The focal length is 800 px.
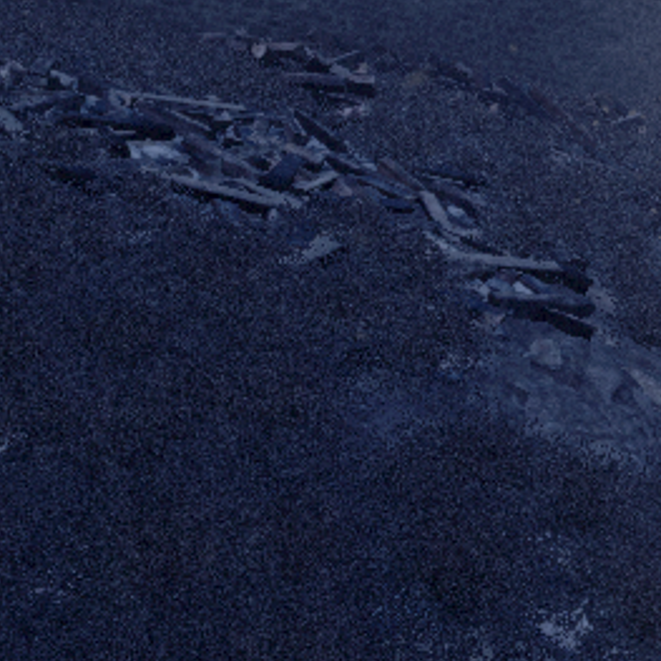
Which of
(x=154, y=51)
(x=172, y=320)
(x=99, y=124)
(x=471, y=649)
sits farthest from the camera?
(x=154, y=51)

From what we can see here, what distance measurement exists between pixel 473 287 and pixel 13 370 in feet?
14.2

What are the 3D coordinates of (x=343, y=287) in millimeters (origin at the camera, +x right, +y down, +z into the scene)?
(125, -356, 6211)

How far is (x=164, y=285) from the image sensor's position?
237 inches

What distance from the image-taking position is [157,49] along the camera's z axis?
39.0ft

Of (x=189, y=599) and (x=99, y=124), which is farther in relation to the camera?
(x=99, y=124)

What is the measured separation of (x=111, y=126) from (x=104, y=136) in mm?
772

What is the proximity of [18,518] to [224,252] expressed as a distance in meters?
2.45

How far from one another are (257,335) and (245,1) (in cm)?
948

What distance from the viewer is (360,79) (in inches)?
461

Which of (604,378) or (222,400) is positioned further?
(604,378)

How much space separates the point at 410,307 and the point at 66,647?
12.0 ft

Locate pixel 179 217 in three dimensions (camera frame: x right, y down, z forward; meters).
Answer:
(-1.24, -0.99, 6.95)

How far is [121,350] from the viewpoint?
198 inches

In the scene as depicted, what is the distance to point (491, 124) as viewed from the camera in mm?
12268

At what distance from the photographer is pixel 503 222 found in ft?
28.6

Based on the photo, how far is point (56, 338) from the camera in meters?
4.95

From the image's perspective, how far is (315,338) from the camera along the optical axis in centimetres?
578

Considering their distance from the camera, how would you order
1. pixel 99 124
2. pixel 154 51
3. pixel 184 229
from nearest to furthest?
pixel 184 229
pixel 99 124
pixel 154 51

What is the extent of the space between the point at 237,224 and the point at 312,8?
26.4 feet

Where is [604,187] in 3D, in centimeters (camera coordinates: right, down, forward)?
(385, -203, 1071)

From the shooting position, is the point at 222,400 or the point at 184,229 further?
the point at 184,229

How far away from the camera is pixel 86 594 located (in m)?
3.51
